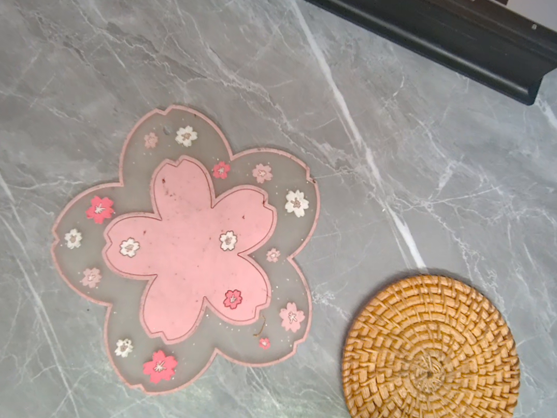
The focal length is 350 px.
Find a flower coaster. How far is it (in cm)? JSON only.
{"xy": [179, 245], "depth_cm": 20.4}
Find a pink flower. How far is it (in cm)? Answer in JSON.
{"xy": [158, 368], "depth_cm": 19.9}
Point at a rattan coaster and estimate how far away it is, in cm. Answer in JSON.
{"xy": [431, 363], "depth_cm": 20.7}
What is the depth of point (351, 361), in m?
0.204
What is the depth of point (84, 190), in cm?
20.3
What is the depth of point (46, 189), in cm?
20.2
